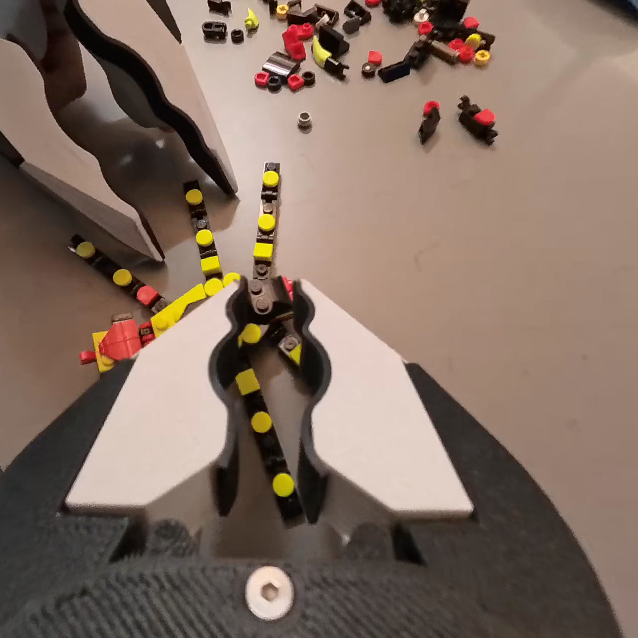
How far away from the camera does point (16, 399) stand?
156 millimetres

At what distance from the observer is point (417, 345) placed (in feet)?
0.588

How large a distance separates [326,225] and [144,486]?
155 mm

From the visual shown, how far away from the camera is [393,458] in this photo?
0.074 m

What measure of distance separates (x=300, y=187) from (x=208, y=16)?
0.463 feet

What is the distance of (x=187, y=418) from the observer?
0.076m

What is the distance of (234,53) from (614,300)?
23.8 cm

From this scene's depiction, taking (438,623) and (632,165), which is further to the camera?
(632,165)

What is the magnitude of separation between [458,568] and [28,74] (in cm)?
18.7

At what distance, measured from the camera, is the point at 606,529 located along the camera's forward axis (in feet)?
0.527

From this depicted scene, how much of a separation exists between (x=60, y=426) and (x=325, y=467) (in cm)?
5.1

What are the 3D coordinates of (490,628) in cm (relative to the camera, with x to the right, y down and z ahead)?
(2.0, 3.6, 5.0)

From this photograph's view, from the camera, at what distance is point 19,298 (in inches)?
6.74

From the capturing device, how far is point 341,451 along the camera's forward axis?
0.074m

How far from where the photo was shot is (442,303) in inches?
7.35

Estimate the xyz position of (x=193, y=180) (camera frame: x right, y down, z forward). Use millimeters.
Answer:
(-65, -71, 195)

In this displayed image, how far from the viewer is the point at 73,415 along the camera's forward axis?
2.91 inches

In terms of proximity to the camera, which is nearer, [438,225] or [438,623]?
[438,623]

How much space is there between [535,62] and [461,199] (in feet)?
0.345

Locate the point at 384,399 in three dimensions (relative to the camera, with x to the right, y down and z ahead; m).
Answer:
(0.013, 0.017, 0.086)
